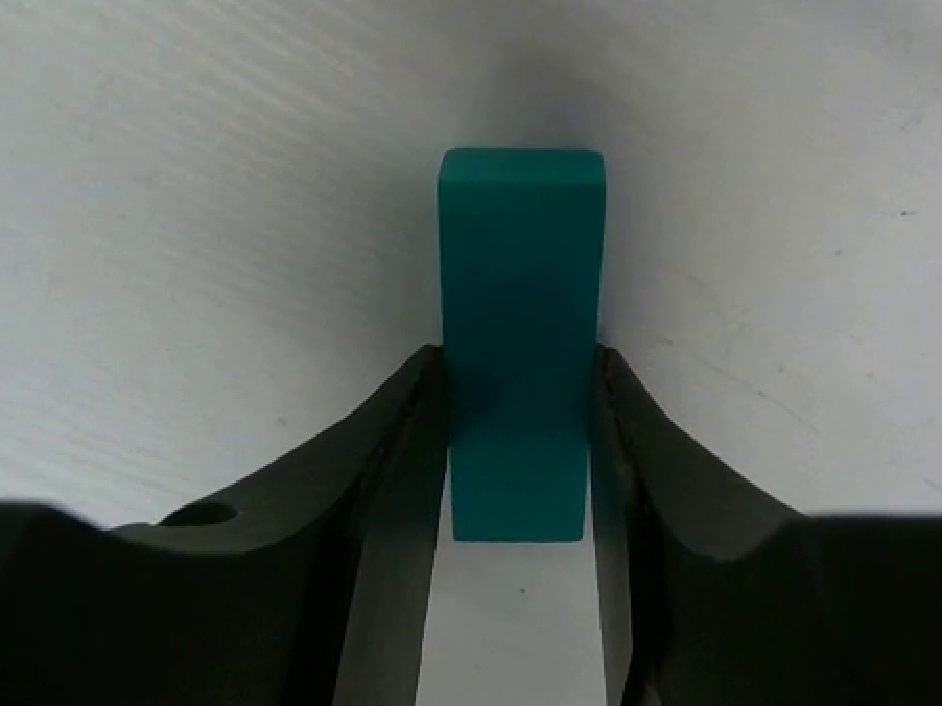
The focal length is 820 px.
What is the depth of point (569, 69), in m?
0.126
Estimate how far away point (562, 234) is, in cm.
12.3
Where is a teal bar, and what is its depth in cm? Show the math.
Location: (521, 212)
Edges: (445, 345), (596, 345)
Apparent size = 596 − 445 = 151 px
Real size ≈ 2.4 cm
Depth = focal length × real size ÷ apparent size = 820 × 2.4 ÷ 151 = 13.0 cm
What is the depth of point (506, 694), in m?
0.204
